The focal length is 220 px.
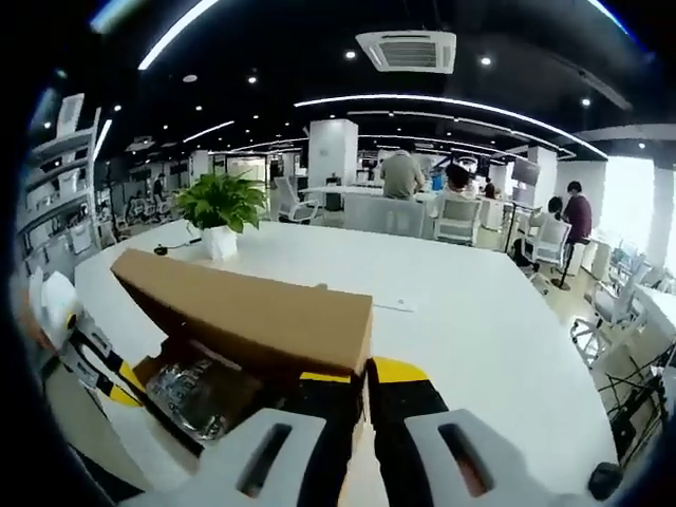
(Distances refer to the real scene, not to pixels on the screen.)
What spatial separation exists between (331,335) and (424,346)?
1.166 feet

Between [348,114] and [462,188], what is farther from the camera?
[348,114]

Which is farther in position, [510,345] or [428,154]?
[428,154]

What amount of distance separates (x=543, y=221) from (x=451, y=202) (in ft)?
4.229

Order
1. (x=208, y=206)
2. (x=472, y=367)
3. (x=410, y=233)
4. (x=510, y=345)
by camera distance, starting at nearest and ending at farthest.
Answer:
(x=472, y=367) → (x=510, y=345) → (x=208, y=206) → (x=410, y=233)

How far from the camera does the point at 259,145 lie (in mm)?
5480

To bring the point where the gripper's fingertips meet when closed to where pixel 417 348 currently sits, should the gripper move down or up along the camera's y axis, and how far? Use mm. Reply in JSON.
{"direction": "down", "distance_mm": 117}

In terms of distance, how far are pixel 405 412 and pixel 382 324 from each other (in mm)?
410

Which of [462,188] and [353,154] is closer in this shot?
[462,188]

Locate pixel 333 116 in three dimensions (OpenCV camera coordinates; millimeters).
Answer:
(-573, -3657, 4892)

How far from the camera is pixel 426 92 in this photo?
300.3 cm

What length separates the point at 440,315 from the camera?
0.491 metres

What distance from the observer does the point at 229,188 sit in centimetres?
66.5

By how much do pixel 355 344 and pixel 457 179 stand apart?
2385 millimetres

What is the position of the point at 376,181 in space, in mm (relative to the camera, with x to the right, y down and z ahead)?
(517, -1898, 5229)

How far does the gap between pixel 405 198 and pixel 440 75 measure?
7.047 ft

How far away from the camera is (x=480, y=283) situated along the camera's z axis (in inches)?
25.37

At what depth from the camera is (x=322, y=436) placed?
4.8cm

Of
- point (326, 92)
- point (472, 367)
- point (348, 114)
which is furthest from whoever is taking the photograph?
point (348, 114)

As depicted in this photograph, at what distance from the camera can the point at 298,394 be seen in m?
0.068

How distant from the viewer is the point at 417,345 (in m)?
0.397

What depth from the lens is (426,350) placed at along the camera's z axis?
386mm

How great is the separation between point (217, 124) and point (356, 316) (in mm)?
6079

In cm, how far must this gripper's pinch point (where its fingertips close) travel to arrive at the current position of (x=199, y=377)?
25.6

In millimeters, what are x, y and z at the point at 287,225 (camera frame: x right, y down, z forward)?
(-388, -190, 1231)

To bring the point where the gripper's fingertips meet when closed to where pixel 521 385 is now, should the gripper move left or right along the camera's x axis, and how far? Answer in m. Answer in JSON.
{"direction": "right", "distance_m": 0.289}

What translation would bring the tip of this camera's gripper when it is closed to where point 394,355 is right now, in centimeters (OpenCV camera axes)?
(6.0, 12.1, 24.8)
